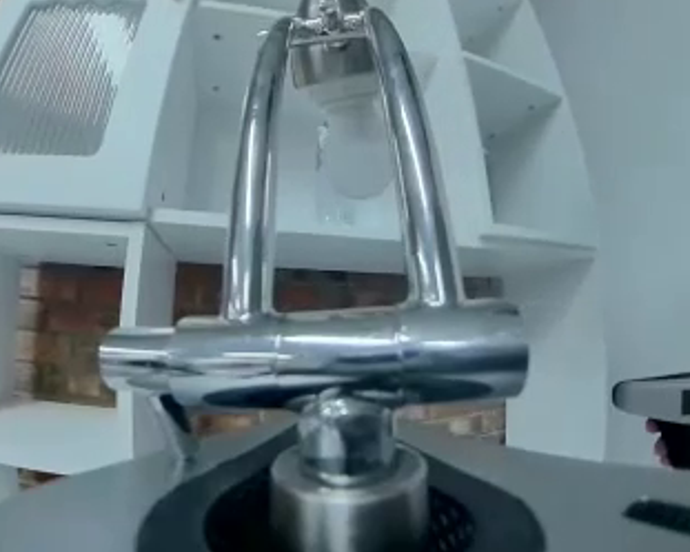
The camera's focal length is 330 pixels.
**Which is at less depth: the spot at pixel (134,78) or the spot at pixel (604,360)?**
the spot at pixel (134,78)

**Which one is farther, camera-wise: the spot at pixel (624,171) or the spot at pixel (216,147)?**
the spot at pixel (624,171)

**How far back is the spot at pixel (96,320) relative to the spot at pixel (94,58), as seen by the camera?**
~22.5 cm

**i need the depth for the spot at pixel (222,185)**
~55.7 cm

